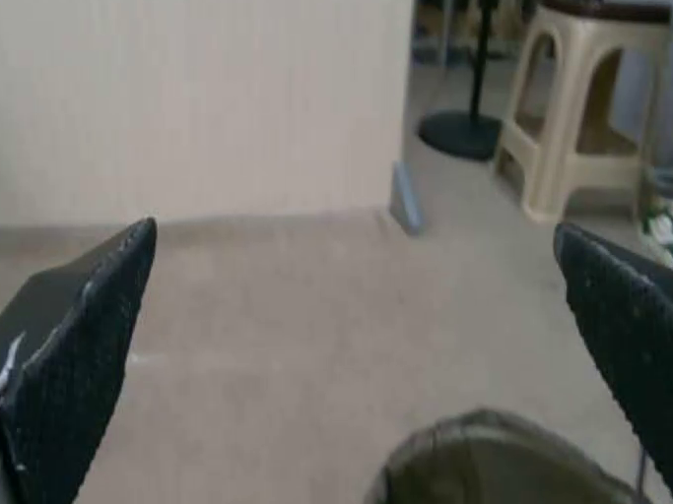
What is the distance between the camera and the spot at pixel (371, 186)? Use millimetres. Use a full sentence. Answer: Looking through the camera, the spot at pixel (371, 186) is about 1322 millimetres away.
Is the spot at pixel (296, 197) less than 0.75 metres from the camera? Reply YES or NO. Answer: NO.
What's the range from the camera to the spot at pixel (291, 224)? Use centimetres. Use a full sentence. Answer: In this image, the depth of the spot at pixel (291, 224) is roughly 124.8 centimetres.
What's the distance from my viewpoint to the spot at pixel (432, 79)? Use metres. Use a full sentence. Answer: The spot at pixel (432, 79) sits 2.507 metres from the camera.
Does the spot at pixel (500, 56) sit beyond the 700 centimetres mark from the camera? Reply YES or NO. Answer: NO.
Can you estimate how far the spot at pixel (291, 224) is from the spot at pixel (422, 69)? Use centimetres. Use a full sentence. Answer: Taking depth into account, the spot at pixel (422, 69) and the spot at pixel (291, 224) are 165.7 centimetres apart.
